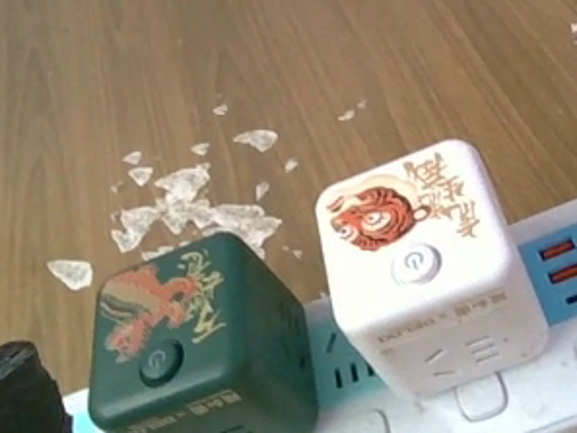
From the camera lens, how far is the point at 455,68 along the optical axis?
0.377 meters

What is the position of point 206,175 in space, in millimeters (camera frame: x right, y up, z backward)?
(-43, 23, -415)

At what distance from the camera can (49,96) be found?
1.734 ft

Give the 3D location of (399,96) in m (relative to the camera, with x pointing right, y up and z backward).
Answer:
(0.057, 0.062, -0.384)

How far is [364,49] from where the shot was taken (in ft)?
1.360

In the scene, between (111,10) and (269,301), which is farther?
(111,10)

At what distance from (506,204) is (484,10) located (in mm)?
125

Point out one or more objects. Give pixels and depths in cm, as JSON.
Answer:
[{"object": "green cube", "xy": [197, 362], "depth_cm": 23.9}, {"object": "white cube", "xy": [428, 265], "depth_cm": 21.8}]

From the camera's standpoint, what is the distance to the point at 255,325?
24.7 cm

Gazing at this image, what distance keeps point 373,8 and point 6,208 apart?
0.250 m

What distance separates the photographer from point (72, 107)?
20.01 inches

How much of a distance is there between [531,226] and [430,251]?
79 mm

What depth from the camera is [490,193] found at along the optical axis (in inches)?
8.93

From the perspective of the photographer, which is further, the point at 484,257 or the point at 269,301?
the point at 269,301

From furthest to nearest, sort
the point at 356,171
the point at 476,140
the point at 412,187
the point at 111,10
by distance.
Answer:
the point at 111,10 → the point at 356,171 → the point at 476,140 → the point at 412,187

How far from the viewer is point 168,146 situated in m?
0.443

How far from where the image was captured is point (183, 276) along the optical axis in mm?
262

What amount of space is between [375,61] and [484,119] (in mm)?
80
